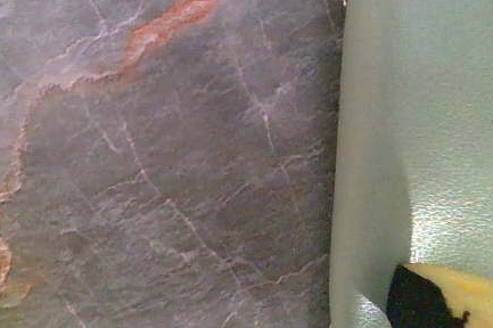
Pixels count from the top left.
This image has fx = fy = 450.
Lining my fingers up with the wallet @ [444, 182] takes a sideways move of 48 mm to the right.
